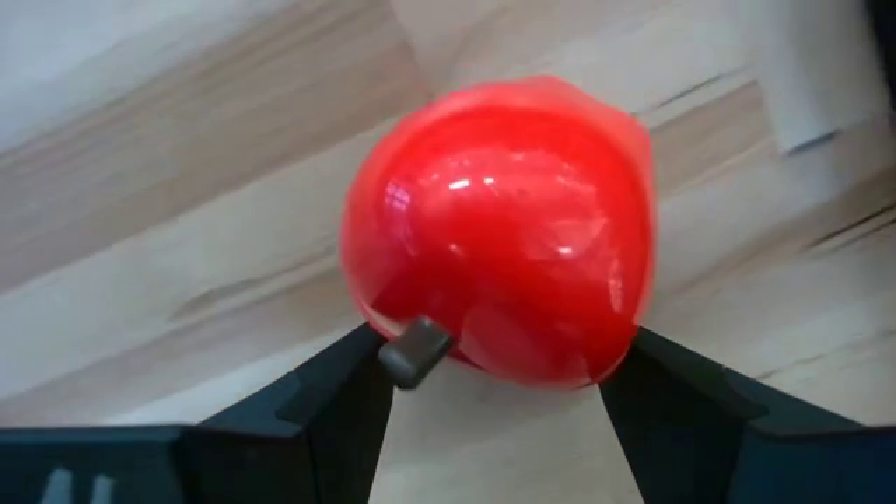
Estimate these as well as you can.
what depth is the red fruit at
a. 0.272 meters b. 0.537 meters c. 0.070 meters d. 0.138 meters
c
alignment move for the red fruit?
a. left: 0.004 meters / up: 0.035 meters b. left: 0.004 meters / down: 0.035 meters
a
